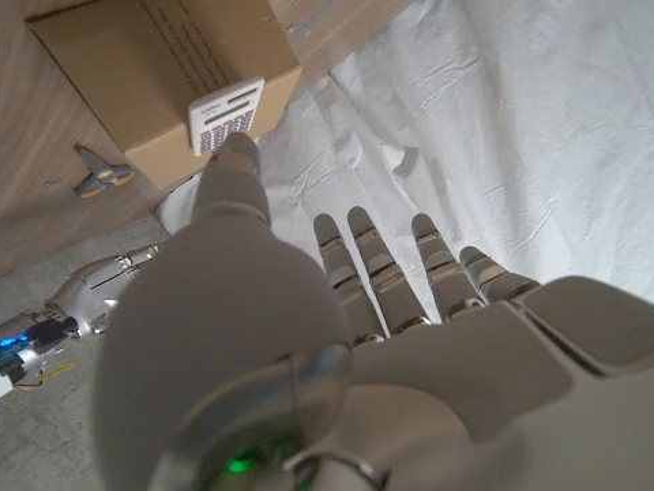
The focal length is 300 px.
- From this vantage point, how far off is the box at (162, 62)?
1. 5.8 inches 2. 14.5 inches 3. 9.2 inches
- 3
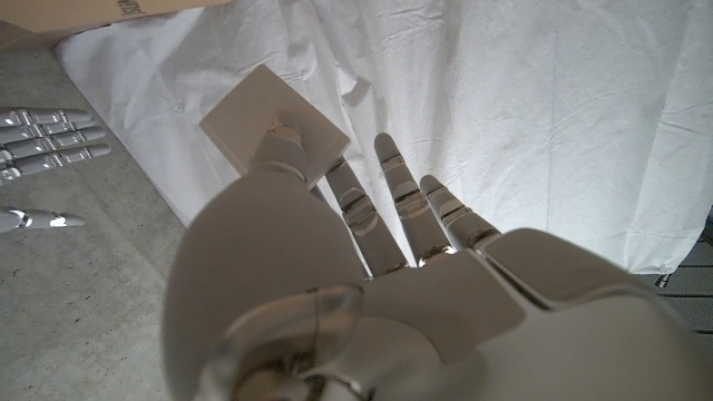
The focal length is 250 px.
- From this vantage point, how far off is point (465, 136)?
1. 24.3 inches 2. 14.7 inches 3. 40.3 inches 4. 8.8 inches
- 1
